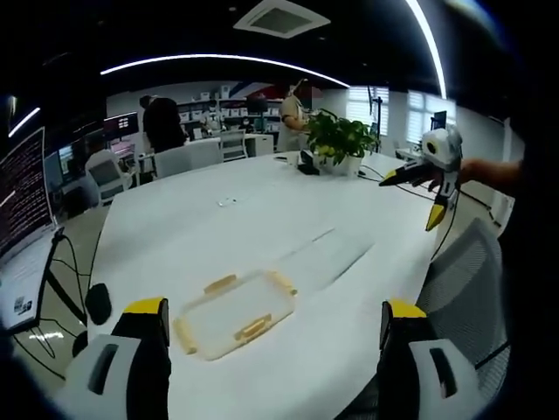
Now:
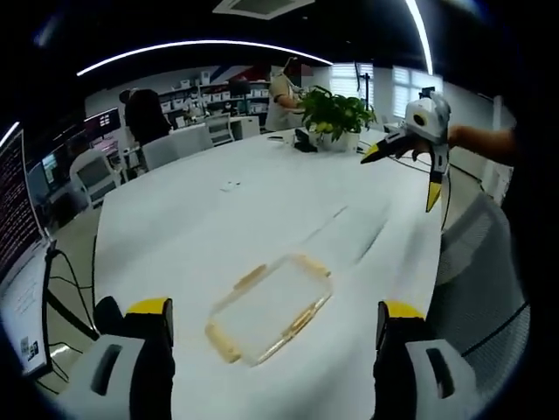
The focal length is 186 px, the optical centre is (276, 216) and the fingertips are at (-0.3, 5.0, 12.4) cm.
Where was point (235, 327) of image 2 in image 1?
[199, 325]
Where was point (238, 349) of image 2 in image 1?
[196, 344]
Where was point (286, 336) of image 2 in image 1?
[239, 340]
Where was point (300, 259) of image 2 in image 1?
[271, 275]
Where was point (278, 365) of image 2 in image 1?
[228, 364]
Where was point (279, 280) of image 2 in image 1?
[248, 291]
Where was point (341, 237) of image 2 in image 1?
[318, 259]
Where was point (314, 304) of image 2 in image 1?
[269, 316]
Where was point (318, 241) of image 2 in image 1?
[292, 261]
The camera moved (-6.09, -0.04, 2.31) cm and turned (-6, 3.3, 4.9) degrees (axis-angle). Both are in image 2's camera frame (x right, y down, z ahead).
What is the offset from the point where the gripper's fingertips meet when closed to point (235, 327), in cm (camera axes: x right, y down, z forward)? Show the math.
Match in image 1: (199, 325)
Lens distortion: too large to triangulate
Estimated depth: about 21.7 cm
Right of the camera: about -5.7 cm
Down from the camera: about 15.2 cm
From the fingertips = (right, down, depth) - fingertips = (-5.7, 15.2, 21.7) - (-0.3, 5.0, 12.4) = (-5.4, 10.2, 9.3) cm
Between the fingers? no
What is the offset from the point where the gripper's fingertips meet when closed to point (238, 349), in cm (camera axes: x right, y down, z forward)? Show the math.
Match in image 1: (196, 344)
Lens distortion: too large to triangulate
Estimated depth: about 18.9 cm
Right of the camera: about -4.9 cm
Down from the camera: about 17.1 cm
From the fingertips = (right, down, depth) - fingertips = (-4.9, 17.1, 18.9) - (-0.3, 5.0, 12.4) = (-4.6, 12.1, 6.5) cm
Between the fingers? no
